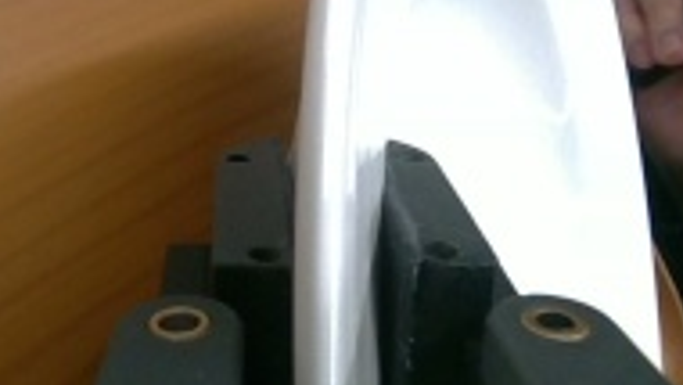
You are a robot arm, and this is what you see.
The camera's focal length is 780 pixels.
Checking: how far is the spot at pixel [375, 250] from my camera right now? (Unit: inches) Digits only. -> 3.6
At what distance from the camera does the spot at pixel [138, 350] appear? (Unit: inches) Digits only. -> 2.7
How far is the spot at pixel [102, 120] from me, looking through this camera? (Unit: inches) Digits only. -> 5.3
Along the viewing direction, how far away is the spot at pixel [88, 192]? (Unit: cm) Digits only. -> 12.6
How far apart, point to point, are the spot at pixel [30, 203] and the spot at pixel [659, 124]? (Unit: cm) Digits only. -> 40.5
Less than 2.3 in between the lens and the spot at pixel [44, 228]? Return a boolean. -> false
